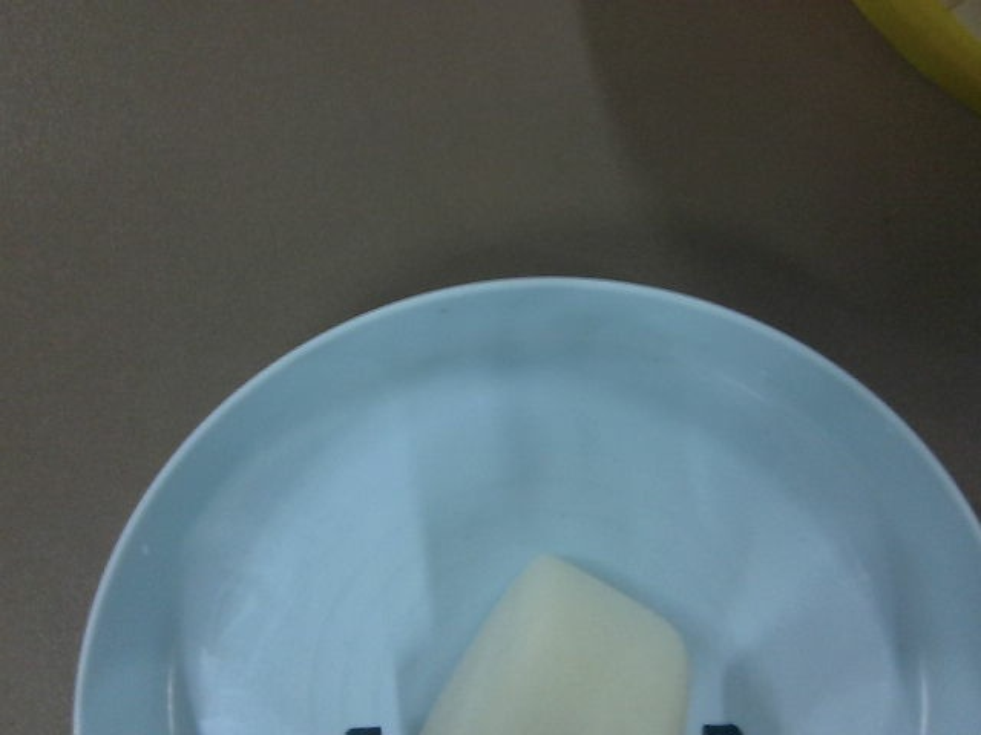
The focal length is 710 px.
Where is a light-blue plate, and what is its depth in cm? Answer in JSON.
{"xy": [537, 415], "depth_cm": 14.8}
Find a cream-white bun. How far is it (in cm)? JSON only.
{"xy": [560, 651], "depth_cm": 13.4}
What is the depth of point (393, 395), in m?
0.14
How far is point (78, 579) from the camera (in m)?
0.16
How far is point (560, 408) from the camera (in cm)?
14.7
